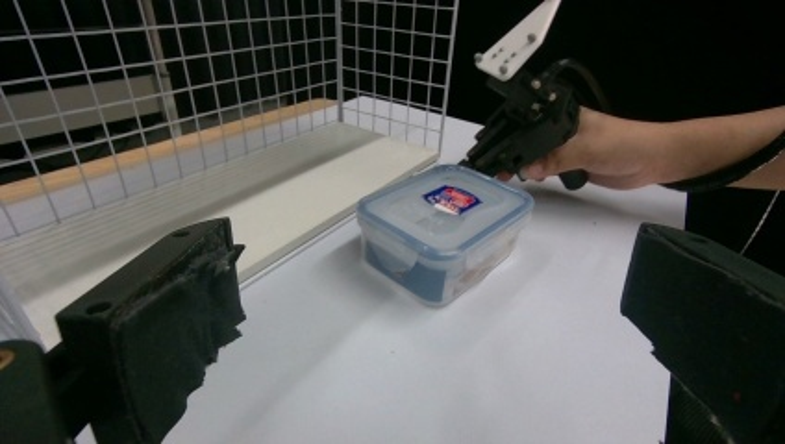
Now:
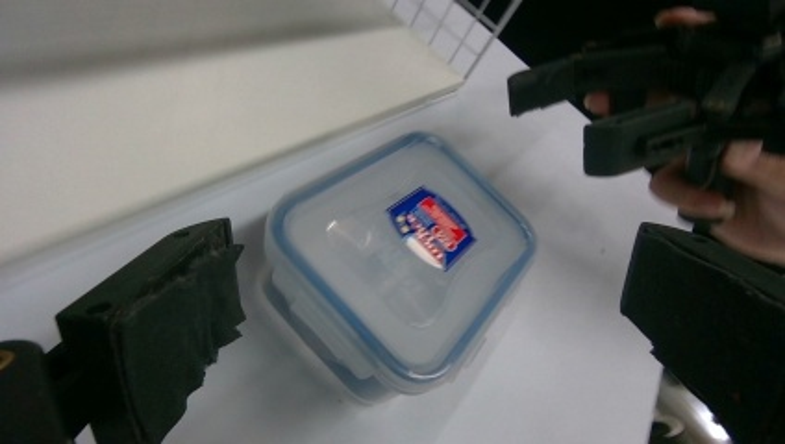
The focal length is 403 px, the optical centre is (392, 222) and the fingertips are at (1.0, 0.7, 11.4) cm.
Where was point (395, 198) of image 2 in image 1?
[427, 191]
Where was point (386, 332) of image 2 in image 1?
[422, 241]
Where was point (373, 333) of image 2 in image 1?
[414, 238]
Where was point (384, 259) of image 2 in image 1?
[421, 213]
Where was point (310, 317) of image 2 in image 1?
[383, 241]
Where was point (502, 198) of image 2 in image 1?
[503, 185]
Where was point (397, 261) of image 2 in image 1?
[429, 213]
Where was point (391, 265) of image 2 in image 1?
[425, 214]
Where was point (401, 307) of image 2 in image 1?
[432, 231]
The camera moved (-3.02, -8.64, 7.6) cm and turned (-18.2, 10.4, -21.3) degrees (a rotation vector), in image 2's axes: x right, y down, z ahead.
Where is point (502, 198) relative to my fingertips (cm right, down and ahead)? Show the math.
In image 1: (503, 185)
Lens distortion: small
Without the rotation = (503, 185) rotated by (18.2, -10.4, 21.3) degrees = (463, 86)
Disparity in y = 86 − 198 = -112 px
Pixels from centre = 86 − 222 = -136 px
Depth = (focal length × move down − pixels from centre × move ahead) / disparity = (403 × (-8.64) − (-136) × 7.6) / (-112) = (-3481.92 − (-1033.6)) / (-112) = -2448.32 / (-112) = 21.9 cm
Right of the camera = (x − centre x) × depth / focal length = (502 − 392) × 21.9 / 403 = 6.0 cm
Down from the camera = (y − centre y) × depth / focal length = (198 − 222) × 21.9 / 403 = -1.3 cm
From the fingertips = (right, down, depth) − fingertips = (6.0, -1.3, 21.9) − (1.0, 0.7, 11.4) = (5.0, -2.0, 10.5) cm
Would the fingertips close on that exact spot? no
